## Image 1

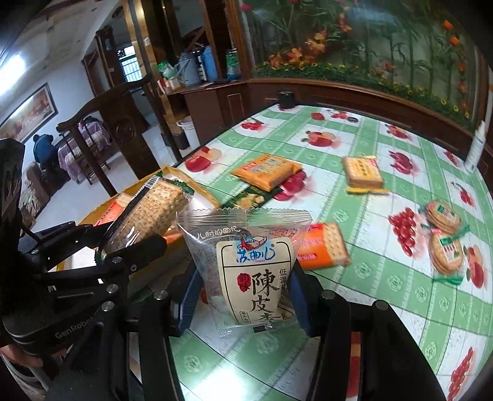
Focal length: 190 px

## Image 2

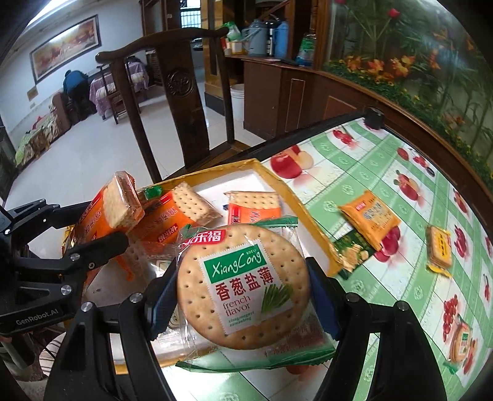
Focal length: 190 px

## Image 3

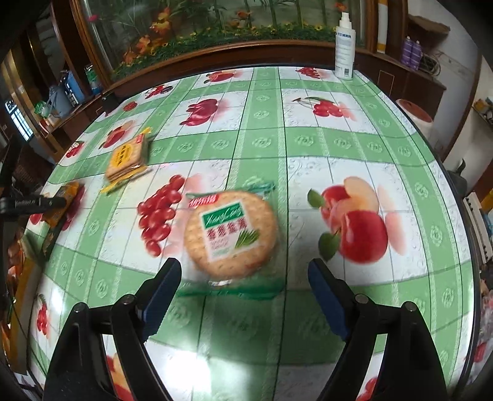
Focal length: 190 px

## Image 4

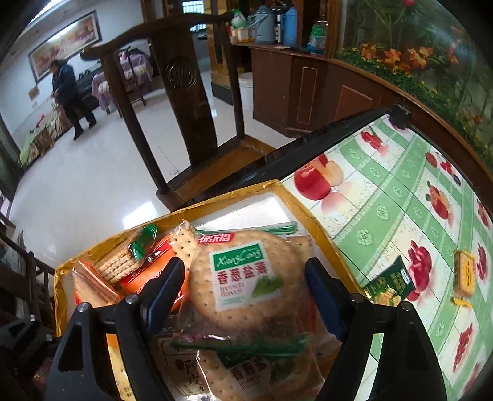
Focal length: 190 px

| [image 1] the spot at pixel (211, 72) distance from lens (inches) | 50.8 |
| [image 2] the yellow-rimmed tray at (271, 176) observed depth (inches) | 9.2 |
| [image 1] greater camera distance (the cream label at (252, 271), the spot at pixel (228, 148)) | spot at pixel (228, 148) |
